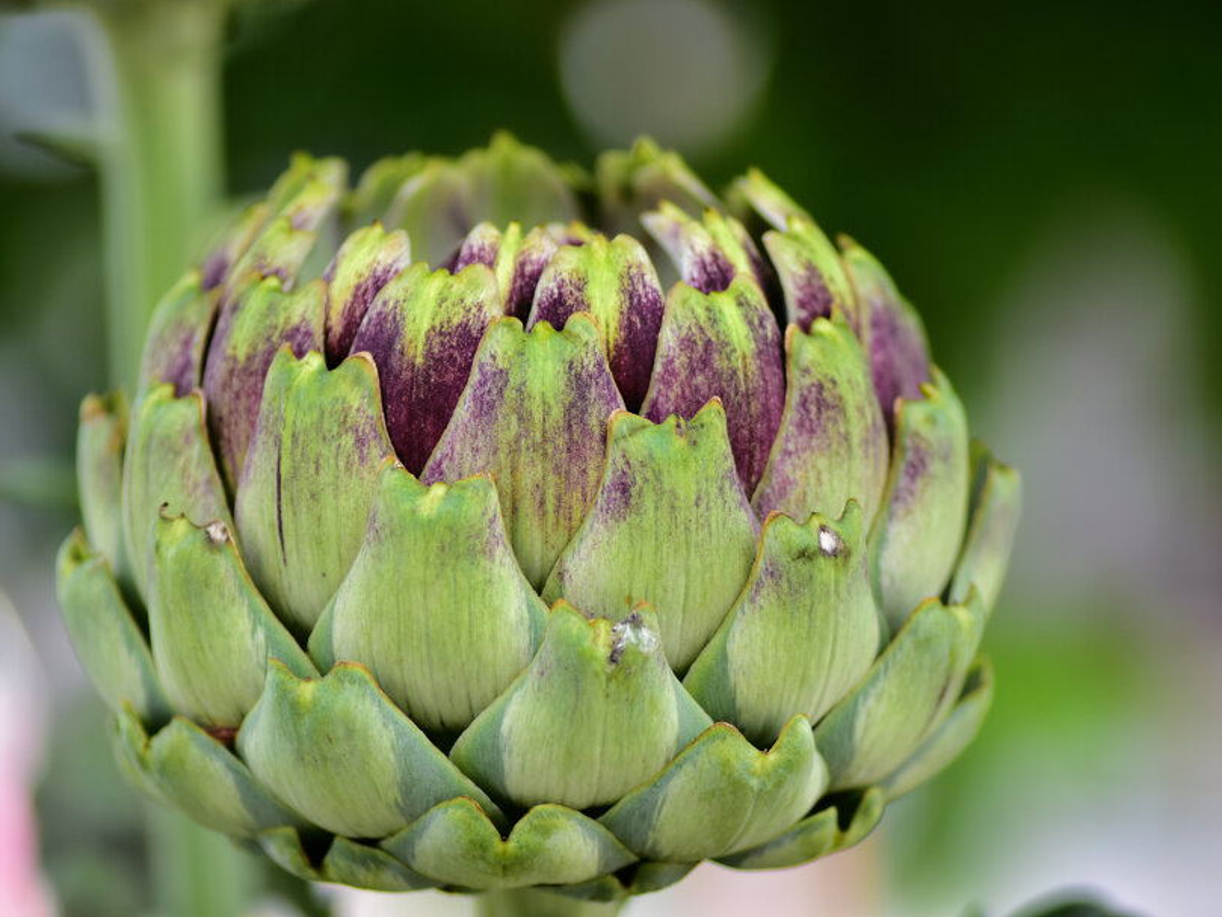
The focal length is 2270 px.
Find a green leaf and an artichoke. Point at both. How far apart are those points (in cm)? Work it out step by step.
Green leaf: pixel (310, 479), depth ≈ 23.4 cm
Artichoke: pixel (538, 531), depth ≈ 23.4 cm
Difference across the image ≈ 2.4 cm
Depth difference = 23.4 − 23.4 = 0.0 cm
Distance = √(difference across the image² + depth difference²) = √(2.4² + 0.0²) = 2.4 cm
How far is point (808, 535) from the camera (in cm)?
23.1
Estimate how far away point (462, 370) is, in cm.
23.8
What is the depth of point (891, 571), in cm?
24.6
